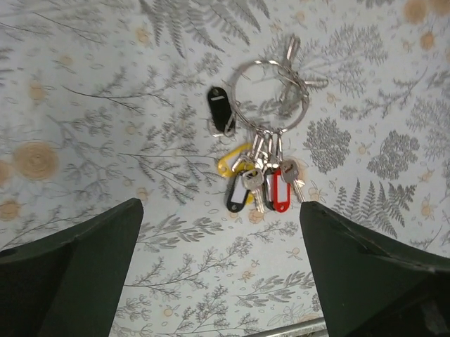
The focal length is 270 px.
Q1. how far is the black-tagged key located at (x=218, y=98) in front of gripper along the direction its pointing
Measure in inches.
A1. Approx. 6.4 in.

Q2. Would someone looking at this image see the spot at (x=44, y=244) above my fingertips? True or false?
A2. False.

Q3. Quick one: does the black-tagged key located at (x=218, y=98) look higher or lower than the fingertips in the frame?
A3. Higher.

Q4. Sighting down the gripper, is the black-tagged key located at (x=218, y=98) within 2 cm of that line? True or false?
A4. False.

